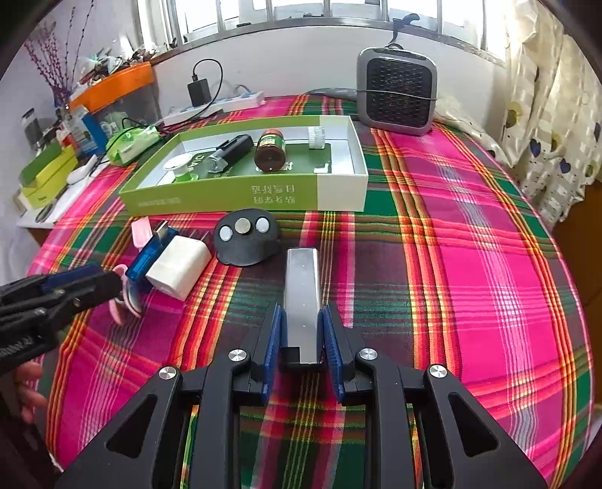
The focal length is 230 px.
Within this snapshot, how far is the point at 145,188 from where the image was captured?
175 mm

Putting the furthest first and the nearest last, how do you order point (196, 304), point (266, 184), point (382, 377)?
1. point (266, 184)
2. point (196, 304)
3. point (382, 377)

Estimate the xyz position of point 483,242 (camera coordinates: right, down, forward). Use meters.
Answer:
(0.157, -0.009, 0.152)

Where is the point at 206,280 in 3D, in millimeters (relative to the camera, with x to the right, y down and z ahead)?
(-64, 19, 151)

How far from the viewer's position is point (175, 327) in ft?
0.421

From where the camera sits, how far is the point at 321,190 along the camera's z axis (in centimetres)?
16.9

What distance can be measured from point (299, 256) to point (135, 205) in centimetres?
18.4

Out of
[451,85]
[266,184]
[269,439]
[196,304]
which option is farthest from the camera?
[451,85]

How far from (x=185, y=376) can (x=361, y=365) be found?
64mm

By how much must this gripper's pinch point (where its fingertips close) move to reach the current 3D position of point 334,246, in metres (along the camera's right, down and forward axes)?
(0.024, -0.040, 0.032)

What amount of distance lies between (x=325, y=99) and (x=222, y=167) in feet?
1.195

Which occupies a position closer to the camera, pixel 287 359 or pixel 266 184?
pixel 287 359

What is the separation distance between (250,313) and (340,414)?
0.254 ft

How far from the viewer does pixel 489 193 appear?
0.639 feet

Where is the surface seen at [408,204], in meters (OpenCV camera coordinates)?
(0.096, -0.042, 0.185)

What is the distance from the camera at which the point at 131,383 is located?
0.101 metres

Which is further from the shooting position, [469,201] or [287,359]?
[469,201]

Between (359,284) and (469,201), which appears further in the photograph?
(469,201)

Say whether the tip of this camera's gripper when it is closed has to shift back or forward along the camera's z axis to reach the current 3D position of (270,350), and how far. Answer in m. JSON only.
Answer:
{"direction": "back", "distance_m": 0.045}

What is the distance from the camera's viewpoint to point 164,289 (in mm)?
137

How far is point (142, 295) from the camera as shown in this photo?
0.464 ft

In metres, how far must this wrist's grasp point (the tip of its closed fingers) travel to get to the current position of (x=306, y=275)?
0.024

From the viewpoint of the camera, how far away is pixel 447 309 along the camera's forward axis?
0.401 feet

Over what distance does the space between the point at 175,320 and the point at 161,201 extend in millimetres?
118

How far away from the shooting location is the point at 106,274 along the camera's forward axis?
4.23 inches

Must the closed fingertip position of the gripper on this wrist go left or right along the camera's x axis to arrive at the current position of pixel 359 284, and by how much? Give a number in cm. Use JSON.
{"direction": "right", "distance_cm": 3.7}

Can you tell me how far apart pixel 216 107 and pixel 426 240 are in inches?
19.83
